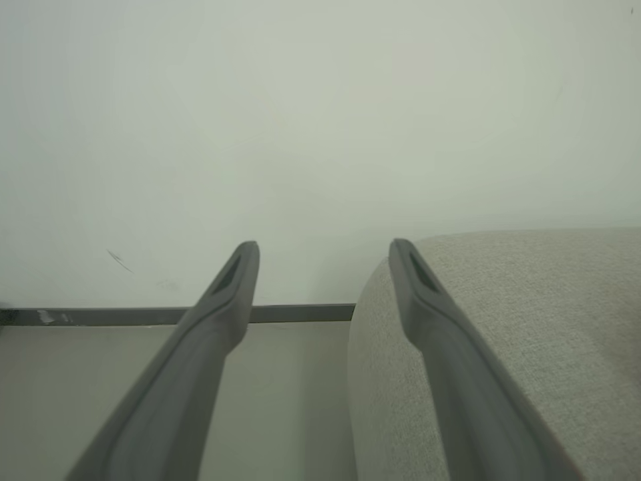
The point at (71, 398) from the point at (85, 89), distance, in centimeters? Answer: 55.4
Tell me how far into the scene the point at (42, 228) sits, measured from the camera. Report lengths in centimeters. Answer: 63.9
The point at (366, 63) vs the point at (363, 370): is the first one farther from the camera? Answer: yes
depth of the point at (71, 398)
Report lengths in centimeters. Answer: 58.0
